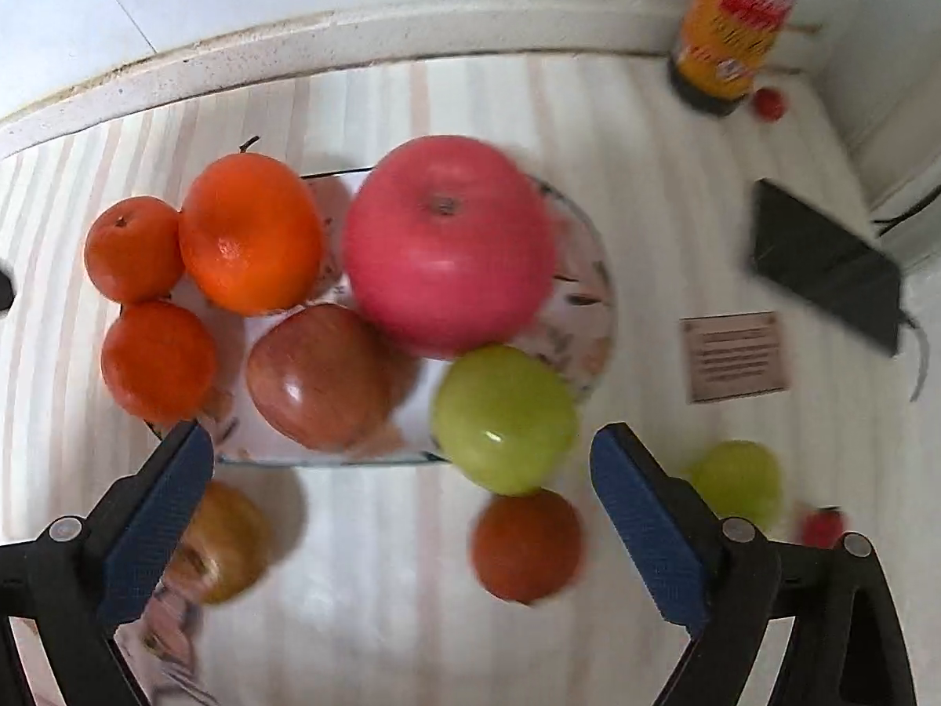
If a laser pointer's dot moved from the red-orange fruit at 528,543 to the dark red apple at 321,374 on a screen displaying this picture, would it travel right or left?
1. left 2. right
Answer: 1. left
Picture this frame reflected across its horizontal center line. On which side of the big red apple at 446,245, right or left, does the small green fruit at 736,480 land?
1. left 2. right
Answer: 2. right
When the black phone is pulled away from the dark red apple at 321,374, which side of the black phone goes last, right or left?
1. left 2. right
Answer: 1. left
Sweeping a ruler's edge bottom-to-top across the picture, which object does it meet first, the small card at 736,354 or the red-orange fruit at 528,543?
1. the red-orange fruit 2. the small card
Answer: 1. the red-orange fruit
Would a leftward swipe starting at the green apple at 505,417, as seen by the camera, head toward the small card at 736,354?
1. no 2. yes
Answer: 1. no
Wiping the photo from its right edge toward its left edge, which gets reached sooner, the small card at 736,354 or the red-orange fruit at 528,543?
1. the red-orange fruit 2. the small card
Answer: 2. the small card
